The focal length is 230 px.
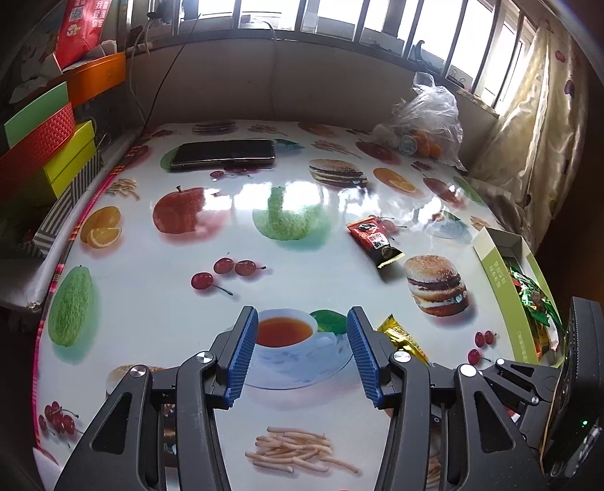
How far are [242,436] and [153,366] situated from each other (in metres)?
0.086

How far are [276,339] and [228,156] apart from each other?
267mm

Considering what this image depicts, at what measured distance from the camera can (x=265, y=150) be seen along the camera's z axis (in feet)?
1.093

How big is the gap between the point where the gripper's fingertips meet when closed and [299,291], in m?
0.072

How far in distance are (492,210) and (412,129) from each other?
15.77 inches

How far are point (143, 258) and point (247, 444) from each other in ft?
0.625

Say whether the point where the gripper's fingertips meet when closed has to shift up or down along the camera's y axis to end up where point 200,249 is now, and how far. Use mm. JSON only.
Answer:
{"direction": "up", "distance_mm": 39}

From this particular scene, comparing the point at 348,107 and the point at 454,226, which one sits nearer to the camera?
the point at 454,226

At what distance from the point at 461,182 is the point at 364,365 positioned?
53.2 centimetres

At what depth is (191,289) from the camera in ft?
0.610

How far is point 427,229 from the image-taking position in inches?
11.39

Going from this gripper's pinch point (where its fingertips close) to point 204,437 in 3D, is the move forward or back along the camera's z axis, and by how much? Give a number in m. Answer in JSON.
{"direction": "back", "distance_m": 0.089}

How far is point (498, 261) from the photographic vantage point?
0.759ft

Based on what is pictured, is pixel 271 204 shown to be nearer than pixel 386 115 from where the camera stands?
Yes

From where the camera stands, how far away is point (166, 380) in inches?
2.60

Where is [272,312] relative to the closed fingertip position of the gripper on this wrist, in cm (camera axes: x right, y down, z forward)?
(-2.2, 1.3, 5.6)

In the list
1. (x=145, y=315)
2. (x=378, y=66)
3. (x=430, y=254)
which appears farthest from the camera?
(x=378, y=66)

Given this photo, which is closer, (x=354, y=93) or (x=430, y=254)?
(x=430, y=254)

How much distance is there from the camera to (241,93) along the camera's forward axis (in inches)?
16.38

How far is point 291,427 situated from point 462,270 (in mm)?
269

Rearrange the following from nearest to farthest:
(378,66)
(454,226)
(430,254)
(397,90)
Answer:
(430,254) → (454,226) → (378,66) → (397,90)

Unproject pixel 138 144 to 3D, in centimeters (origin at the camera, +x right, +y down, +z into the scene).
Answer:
(-31.8, -21.4, 33.6)

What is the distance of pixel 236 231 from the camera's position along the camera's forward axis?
0.234 meters

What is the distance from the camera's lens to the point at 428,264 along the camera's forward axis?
0.247m

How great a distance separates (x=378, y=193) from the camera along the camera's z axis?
0.321 meters

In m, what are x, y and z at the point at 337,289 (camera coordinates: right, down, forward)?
(0.034, 0.033, 0.209)

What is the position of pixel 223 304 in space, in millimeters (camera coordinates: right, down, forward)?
(-64, 42, 183)
